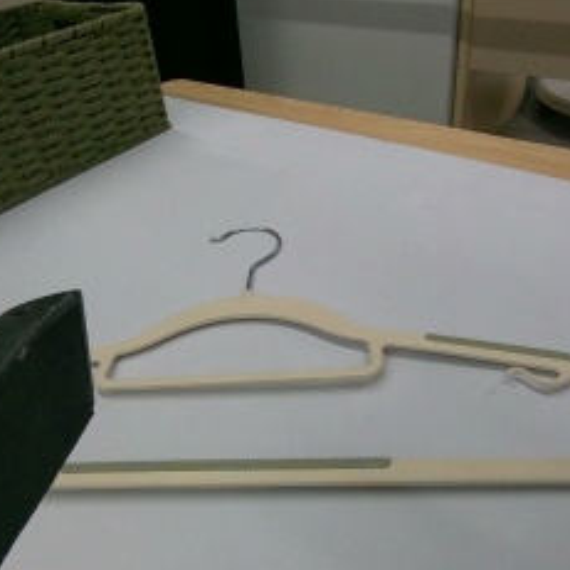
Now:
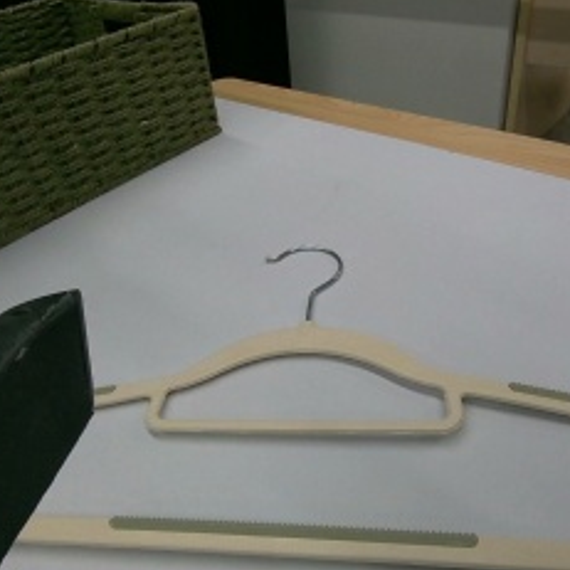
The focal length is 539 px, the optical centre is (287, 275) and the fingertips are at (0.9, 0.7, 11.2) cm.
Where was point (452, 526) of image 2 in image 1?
[370, 452]
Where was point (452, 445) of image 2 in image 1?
[373, 388]
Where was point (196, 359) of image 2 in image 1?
[142, 327]
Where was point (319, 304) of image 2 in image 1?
[258, 276]
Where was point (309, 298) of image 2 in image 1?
[250, 271]
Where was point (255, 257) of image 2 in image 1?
[200, 238]
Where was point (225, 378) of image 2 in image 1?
[169, 343]
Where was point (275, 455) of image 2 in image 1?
[213, 405]
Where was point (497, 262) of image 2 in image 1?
[423, 235]
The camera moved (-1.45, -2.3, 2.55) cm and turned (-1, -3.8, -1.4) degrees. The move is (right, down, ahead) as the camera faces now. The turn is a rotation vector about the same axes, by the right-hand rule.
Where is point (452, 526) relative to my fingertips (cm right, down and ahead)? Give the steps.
Same point in image 1: (370, 452)
Lens distortion: small
Without the rotation = (370, 452) rotated by (1, 3.8, 1.4) degrees = (402, 446)
Disparity in y = 446 - 526 = -80 px
Pixels from centre = 446 - 275 = 171 px
Depth = (focal length * move down - pixels from centre * move ahead) / disparity = (539 * (-2.3) - 171 * 2.55) / (-80) = (-1239.7 - 436.05) / (-80) = -1675.75 / (-80) = 20.9 cm
Right of the camera = (x - centre x) * depth / focal length = (452 - 287) * 20.9 / 539 = 6.4 cm
Down from the camera = (y - centre y) * depth / focal length = (526 - 275) * 20.9 / 539 = 9.7 cm
From the fingertips = (right, down, depth) - fingertips = (6.4, 9.7, 20.9) - (0.9, 0.7, 11.2) = (5.5, 9.0, 9.7) cm
Between the fingers? no
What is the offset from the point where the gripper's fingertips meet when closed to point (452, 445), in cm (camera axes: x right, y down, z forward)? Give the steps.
Same point in image 1: (373, 388)
Lens distortion: small
Without the rotation = (373, 388) rotated by (1, 3.8, 1.4) degrees = (407, 382)
Disparity in y = 382 - 445 = -63 px
Pixels from centre = 382 - 275 = 107 px
Depth = (focal length * move down - pixels from centre * move ahead) / disparity = (539 * (-2.3) - 107 * 2.55) / (-63) = (-1239.7 - 272.85) / (-63) = -1512.55 / (-63) = 24.0 cm
Right of the camera = (x - centre x) * depth / focal length = (452 - 287) * 24.0 / 539 = 7.3 cm
Down from the camera = (y - centre y) * depth / focal length = (445 - 275) * 24.0 / 539 = 7.6 cm
From the fingertips = (right, down, depth) - fingertips = (7.3, 7.6, 24.0) - (0.9, 0.7, 11.2) = (6.4, 6.9, 12.8) cm
Between the fingers? no
